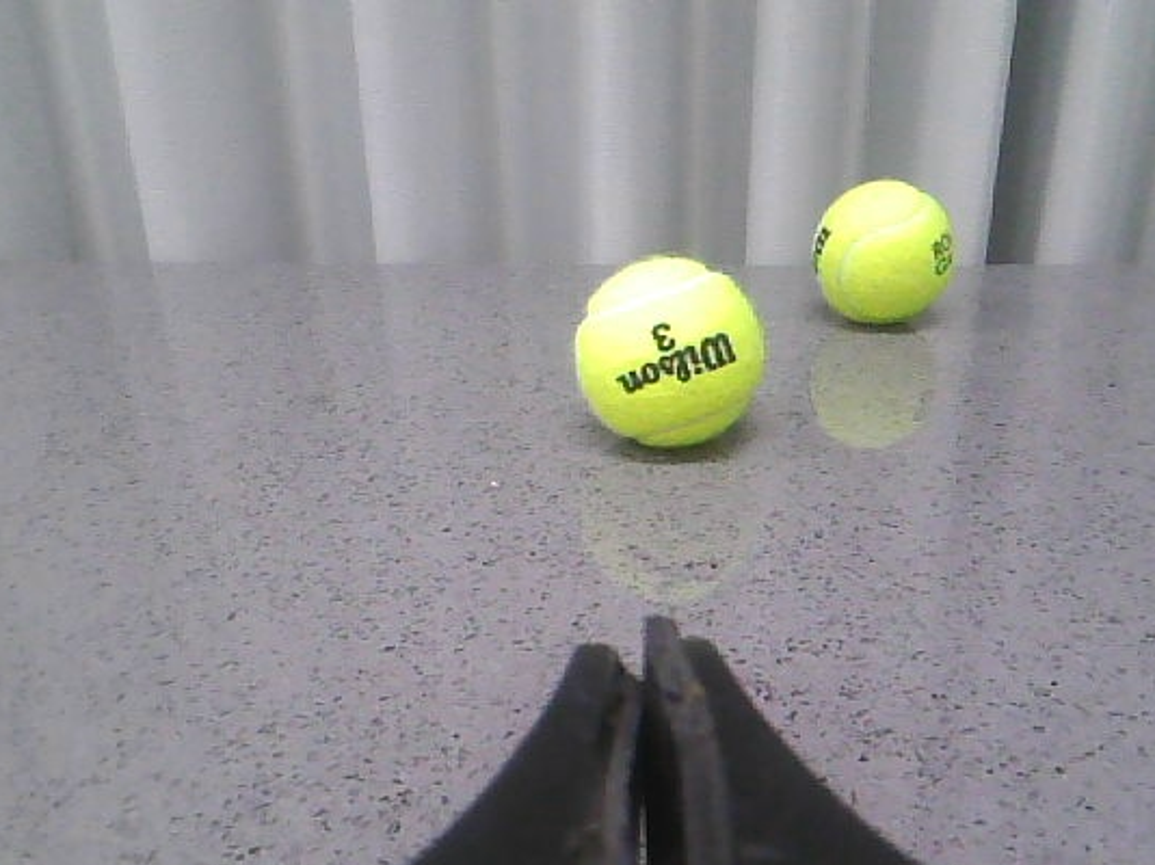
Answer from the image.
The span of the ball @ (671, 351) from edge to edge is 0.07 meters.
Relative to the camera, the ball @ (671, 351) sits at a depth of 0.36 meters.
